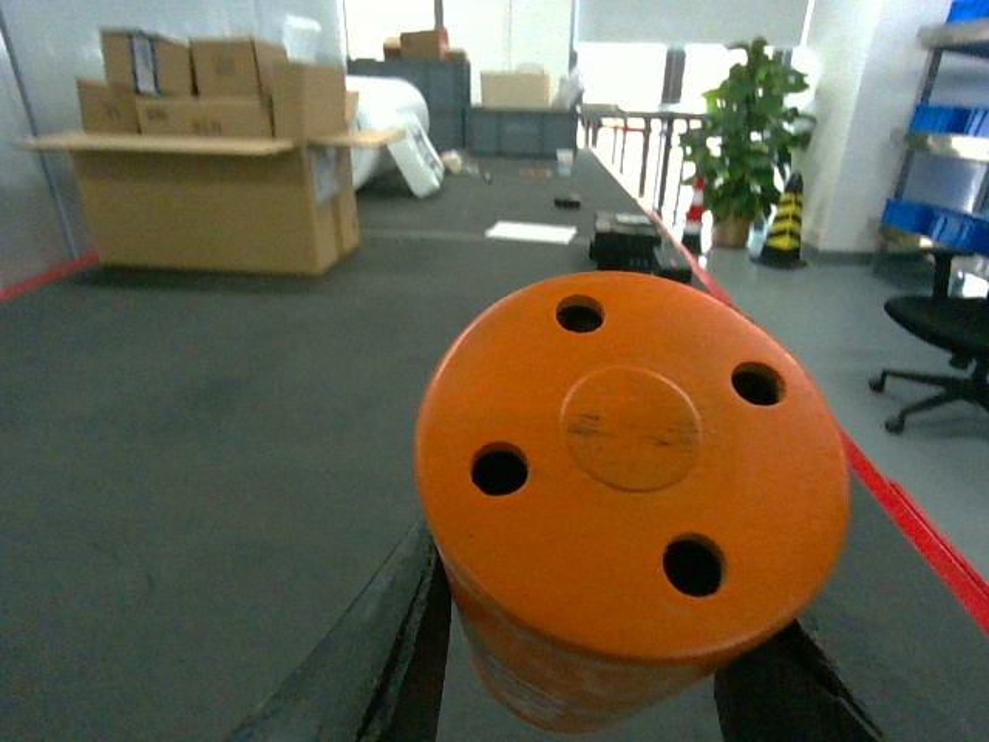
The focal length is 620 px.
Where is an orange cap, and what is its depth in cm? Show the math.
Location: (634, 495)
Opposite edges: (567, 276), (700, 676)
Span in pixels = √((700 - 567)² + (676 - 276)²) = 422 px
Physical span ≈ 4.8 cm
Depth = focal length × physical span / span in pixels = 620 × 4.8 / 422 = 7.1 cm
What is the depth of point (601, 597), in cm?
6.3
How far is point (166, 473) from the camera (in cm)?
62.0
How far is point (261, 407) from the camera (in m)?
0.747
